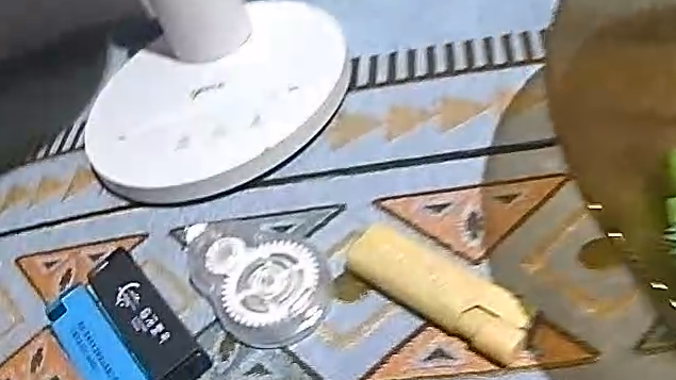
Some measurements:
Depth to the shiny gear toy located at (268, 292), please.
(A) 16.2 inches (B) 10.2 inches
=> (B)
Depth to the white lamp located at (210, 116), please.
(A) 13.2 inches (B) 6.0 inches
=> (A)
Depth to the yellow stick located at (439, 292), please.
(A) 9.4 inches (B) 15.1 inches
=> (A)
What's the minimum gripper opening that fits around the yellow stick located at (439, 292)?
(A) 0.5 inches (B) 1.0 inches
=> (B)
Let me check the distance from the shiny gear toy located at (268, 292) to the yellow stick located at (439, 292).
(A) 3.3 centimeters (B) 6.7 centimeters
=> (B)
